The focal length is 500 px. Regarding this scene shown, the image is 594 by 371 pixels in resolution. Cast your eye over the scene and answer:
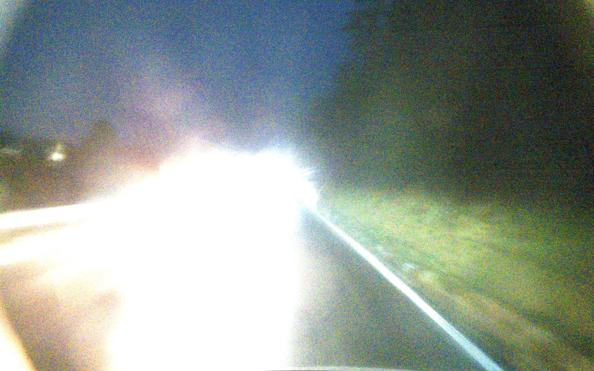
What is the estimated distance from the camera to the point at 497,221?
1106 centimetres

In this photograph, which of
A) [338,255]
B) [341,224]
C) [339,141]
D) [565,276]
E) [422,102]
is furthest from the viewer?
[339,141]

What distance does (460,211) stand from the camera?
1435cm

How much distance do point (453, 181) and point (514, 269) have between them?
9.16m

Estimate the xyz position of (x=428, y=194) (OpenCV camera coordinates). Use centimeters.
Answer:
(469, 44, 1847)

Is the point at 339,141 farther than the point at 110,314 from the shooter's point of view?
Yes

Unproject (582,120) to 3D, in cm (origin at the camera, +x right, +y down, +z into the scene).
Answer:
(663, -139, 1182)

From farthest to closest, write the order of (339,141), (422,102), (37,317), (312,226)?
(339,141), (422,102), (312,226), (37,317)

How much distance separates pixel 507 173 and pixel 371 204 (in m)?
10.9

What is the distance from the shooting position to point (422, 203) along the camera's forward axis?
17775 millimetres

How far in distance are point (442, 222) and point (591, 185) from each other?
214 inches

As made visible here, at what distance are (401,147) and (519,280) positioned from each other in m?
21.2

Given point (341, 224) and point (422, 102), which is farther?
point (422, 102)

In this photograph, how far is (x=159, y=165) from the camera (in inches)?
1026

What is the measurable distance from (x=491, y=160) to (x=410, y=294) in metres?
10.3

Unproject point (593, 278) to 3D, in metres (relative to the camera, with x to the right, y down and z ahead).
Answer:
(3.76, 1.18, 6.44)

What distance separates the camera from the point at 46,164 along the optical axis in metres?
15.0

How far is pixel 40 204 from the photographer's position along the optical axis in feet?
47.8

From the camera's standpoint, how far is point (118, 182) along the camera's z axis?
19449mm

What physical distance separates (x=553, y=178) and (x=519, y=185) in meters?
1.09

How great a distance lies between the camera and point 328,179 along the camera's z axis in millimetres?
59014

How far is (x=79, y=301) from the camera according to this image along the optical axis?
647cm

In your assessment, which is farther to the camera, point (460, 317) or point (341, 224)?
point (341, 224)
